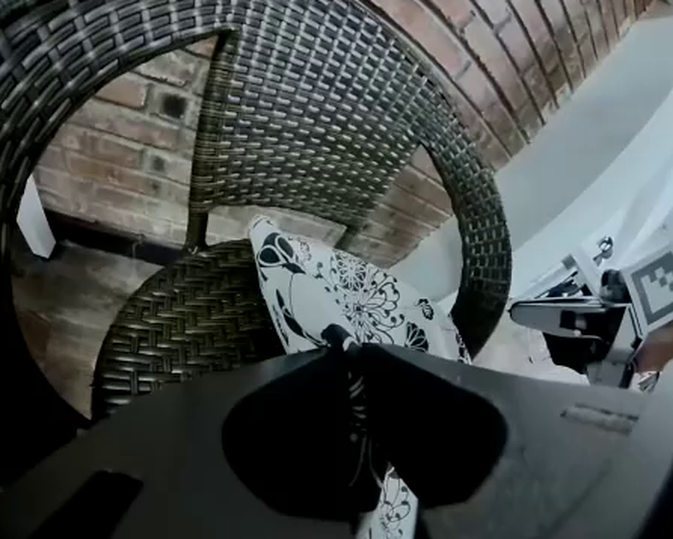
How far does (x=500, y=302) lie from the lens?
301 mm

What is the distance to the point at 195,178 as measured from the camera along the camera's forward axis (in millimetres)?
196

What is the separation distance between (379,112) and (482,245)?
0.249 meters

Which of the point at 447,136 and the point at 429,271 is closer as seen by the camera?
the point at 447,136

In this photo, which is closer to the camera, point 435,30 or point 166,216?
point 435,30

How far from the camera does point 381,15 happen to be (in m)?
0.189

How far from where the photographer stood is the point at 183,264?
0.231 meters

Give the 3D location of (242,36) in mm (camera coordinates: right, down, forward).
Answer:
(-84, -182, 121)

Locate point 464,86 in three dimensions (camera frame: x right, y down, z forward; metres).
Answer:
(0.226, -0.320, 0.285)

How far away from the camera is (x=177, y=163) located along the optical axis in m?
0.337

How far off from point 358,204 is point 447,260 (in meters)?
0.405

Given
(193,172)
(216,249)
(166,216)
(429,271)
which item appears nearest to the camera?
(193,172)

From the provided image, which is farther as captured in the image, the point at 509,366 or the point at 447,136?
the point at 509,366

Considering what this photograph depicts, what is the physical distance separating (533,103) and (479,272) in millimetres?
420

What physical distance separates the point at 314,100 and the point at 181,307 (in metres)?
0.252

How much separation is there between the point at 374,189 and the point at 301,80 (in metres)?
0.179

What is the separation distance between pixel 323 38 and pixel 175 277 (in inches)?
11.35

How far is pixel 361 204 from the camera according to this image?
0.326 metres

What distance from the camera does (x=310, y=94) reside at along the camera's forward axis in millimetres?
193

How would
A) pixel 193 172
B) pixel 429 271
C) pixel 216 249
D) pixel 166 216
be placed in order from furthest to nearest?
1. pixel 429 271
2. pixel 166 216
3. pixel 216 249
4. pixel 193 172

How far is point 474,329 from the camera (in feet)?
1.041

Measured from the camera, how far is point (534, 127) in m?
0.362

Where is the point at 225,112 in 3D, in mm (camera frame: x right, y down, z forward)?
(-104, -136, 165)
